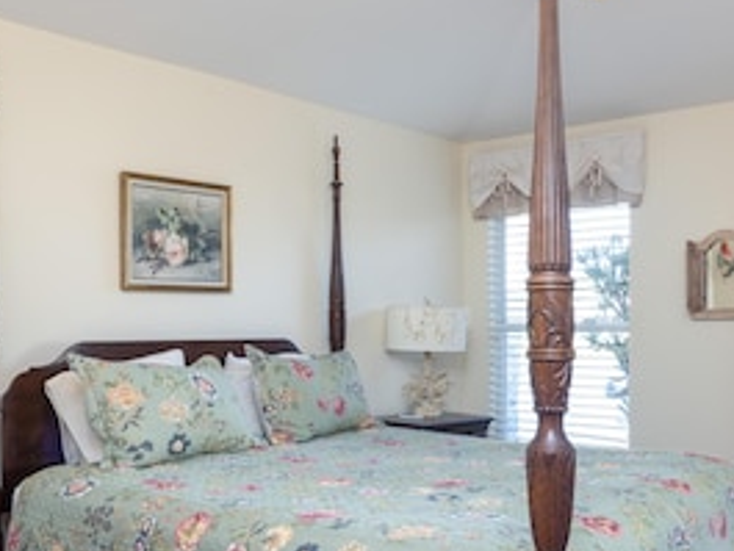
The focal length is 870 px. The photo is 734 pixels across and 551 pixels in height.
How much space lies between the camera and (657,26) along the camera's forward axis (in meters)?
3.71

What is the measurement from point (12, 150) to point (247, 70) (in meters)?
1.18

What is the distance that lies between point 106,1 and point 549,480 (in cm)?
249

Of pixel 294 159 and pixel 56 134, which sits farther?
pixel 294 159

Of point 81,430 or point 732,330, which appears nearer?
point 81,430

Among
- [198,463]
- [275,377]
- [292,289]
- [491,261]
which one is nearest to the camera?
[198,463]

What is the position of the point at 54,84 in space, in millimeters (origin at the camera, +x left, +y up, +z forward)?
(1249, 753, 3482)

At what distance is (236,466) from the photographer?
295cm

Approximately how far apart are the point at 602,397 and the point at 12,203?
3252 mm

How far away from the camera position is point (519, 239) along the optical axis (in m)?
5.35

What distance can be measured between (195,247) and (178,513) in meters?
1.73

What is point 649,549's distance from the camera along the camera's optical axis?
7.12ft

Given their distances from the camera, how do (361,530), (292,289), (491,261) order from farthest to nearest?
(491,261) > (292,289) > (361,530)

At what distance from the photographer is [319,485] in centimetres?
265

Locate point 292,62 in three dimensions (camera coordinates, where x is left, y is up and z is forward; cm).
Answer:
(34, 95, 400)

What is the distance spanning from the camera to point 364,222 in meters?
4.82

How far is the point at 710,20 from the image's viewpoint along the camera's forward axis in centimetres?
365

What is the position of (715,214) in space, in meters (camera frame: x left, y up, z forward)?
(-1.77, 0.30, 4.53)

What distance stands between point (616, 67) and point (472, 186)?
4.79ft

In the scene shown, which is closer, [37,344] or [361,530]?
[361,530]

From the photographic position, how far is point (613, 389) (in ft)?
15.9

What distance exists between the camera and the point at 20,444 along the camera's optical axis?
313 centimetres

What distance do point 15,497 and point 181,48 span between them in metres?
1.96
